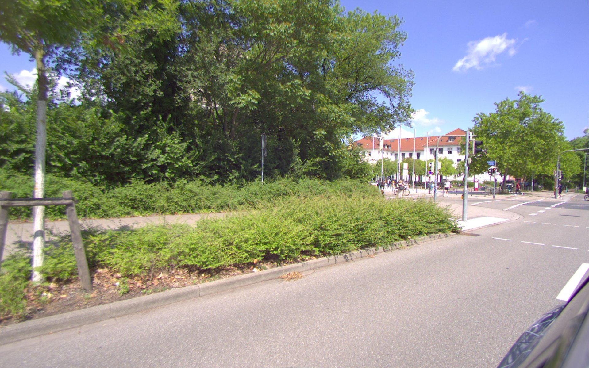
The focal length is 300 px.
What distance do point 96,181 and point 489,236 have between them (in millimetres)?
11934

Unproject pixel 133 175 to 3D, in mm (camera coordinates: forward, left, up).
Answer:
(10105, 5199, 165)

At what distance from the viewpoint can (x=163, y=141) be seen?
11.5 m

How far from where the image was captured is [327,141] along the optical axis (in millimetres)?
15956

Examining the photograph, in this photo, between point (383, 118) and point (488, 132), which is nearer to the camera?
point (383, 118)

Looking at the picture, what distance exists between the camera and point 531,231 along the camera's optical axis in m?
9.79

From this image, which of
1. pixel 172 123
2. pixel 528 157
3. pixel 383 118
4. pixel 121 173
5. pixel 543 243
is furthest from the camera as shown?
pixel 528 157

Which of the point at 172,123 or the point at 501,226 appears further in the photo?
the point at 172,123

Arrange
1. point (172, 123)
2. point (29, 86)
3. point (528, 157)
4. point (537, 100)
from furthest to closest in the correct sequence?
point (528, 157) → point (537, 100) → point (172, 123) → point (29, 86)

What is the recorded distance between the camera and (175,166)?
1098 cm

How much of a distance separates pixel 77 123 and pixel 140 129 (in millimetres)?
2859

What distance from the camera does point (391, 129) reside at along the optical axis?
85.0 feet

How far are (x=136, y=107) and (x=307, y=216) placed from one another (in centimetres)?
960

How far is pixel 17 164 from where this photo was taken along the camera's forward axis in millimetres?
8647

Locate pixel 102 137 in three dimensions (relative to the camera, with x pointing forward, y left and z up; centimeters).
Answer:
(956, 590, 131)

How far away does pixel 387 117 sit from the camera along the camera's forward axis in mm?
27610

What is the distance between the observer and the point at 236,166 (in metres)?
13.9

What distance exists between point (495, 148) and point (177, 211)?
127 feet

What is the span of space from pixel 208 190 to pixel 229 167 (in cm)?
183

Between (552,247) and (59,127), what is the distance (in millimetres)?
13805

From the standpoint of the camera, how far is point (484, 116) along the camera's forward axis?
38919 mm

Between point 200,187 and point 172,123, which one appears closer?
point 200,187

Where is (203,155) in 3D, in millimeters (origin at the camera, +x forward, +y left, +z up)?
(13310, 3802, 1075)
